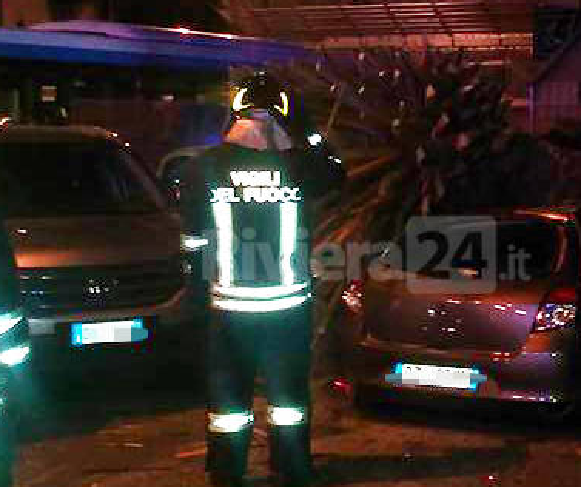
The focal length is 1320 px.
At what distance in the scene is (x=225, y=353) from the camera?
21.4 feet

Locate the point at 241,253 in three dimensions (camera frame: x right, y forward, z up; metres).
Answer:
(-0.24, 6.42, -0.05)

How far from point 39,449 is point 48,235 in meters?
1.69

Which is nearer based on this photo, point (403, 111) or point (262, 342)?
point (262, 342)

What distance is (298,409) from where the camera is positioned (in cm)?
657

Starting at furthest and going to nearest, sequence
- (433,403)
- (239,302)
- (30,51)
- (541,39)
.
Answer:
(541,39) > (30,51) > (433,403) > (239,302)

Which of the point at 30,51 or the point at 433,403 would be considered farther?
the point at 30,51

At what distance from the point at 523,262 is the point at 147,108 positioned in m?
10.3

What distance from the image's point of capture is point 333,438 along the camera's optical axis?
792cm

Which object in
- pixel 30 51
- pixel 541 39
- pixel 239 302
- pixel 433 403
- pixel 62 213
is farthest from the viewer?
pixel 541 39

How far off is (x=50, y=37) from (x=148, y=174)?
6.91 metres

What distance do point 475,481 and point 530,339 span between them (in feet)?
3.48

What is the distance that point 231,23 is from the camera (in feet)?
98.4

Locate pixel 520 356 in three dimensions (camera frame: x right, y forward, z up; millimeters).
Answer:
(1333, 7576, -658)

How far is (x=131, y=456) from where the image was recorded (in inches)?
295

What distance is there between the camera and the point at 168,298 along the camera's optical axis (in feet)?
29.1

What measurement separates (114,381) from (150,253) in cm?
117

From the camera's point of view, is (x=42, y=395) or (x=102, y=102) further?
(x=102, y=102)

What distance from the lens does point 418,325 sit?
26.0 feet

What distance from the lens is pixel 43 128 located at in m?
10.0

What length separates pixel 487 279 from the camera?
7.88 meters

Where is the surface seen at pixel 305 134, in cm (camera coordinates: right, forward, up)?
(8, 664, 55)

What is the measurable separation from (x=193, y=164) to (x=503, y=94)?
158 inches
